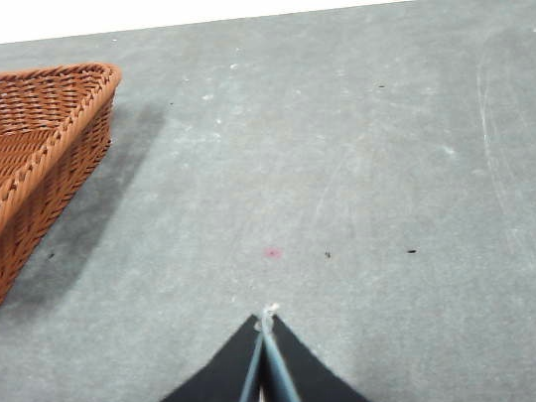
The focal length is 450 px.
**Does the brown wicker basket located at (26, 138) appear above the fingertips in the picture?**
Yes.

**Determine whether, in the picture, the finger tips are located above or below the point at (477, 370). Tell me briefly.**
In the picture, the finger tips are above the point at (477, 370).

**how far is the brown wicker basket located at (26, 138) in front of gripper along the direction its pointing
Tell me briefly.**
Around 337 millimeters forward.

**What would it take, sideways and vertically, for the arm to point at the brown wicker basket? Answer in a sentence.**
The offset is 240 millimeters left and 2 millimeters up.

